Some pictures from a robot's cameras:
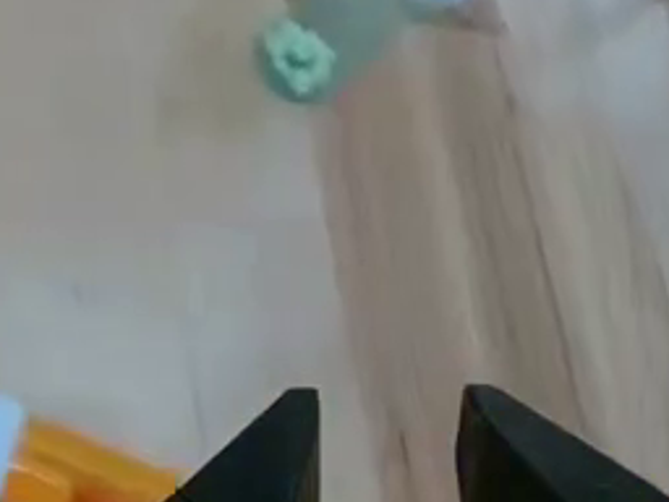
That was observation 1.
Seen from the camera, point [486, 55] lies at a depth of 27.2 centimeters.
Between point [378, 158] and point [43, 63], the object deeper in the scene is point [378, 158].
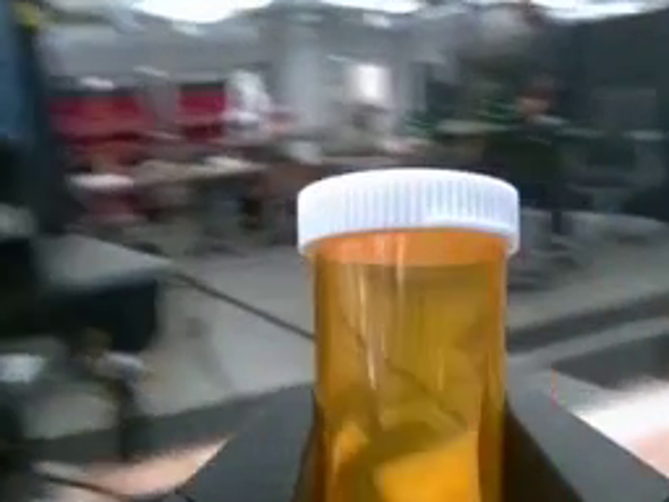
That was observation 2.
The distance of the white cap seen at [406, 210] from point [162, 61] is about 558.4 centimeters.
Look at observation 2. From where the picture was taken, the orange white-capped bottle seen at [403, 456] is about 9.2 centimeters away.
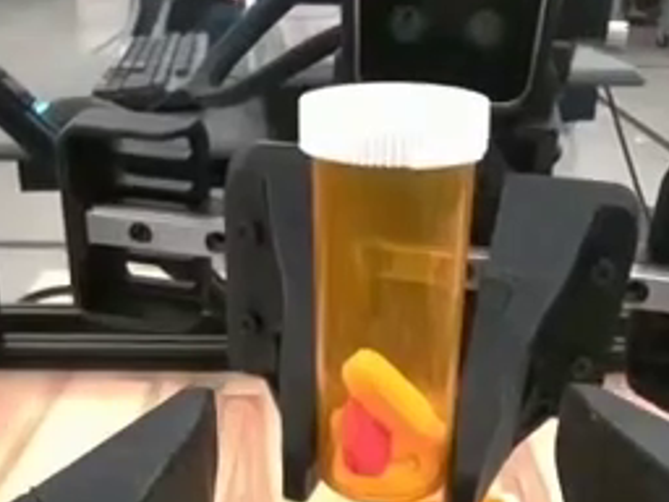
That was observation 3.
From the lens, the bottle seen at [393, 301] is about 12.3 centimeters away.
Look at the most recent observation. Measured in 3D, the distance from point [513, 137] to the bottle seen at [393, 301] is 10.1 centimeters.
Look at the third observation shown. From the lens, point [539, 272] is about 17.4 centimeters away.
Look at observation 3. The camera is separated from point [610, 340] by 19.3 centimeters.
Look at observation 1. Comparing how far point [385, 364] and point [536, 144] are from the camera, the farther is point [536, 144].
